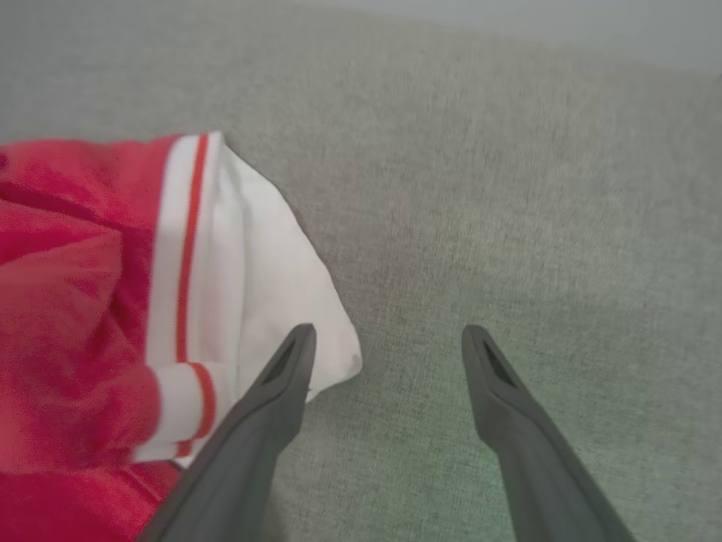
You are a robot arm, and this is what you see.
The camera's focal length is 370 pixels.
Prompt: Using depth, how far is the spot at pixel (341, 344) from the spot at pixel (398, 114)? Round it. Write numbers in words.
Response: Ten centimetres.

Prompt: Is the spot at pixel (286, 289) less than 30 centimetres away from where the picture was taken? True or false?
Response: True.

Prompt: Tell me the distance from the viewpoint to the spot at pixel (646, 75). Round it. Write numbers in words.
Response: Fifteen centimetres.

Prompt: 20 centimetres: is the spot at pixel (415, 314) farther than that from the camera? True or false?
Response: False.

Prompt: Straight-line distance, the spot at pixel (31, 52) to the spot at pixel (696, 322)? Round it. Write numbers in words.
Response: Thirty-four centimetres.

